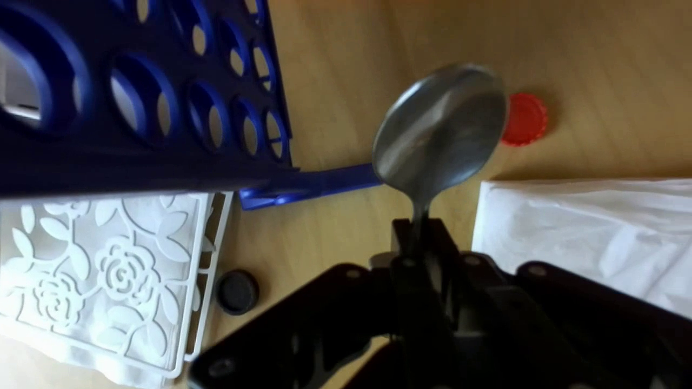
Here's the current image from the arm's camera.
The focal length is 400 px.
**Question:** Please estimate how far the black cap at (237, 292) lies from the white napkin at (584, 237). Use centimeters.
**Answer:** Somewhere around 22.7 centimeters.

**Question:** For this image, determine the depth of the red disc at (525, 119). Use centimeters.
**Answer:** Maybe 24.2 centimeters.

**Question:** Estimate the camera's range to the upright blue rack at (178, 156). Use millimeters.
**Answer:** The upright blue rack at (178, 156) sits about 120 millimeters away.

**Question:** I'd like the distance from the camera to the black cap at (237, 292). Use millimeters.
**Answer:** It's about 281 millimeters away.

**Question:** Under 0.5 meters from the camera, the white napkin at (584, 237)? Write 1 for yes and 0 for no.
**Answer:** 1

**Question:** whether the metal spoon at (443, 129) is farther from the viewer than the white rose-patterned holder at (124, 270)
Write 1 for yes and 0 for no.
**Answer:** 0

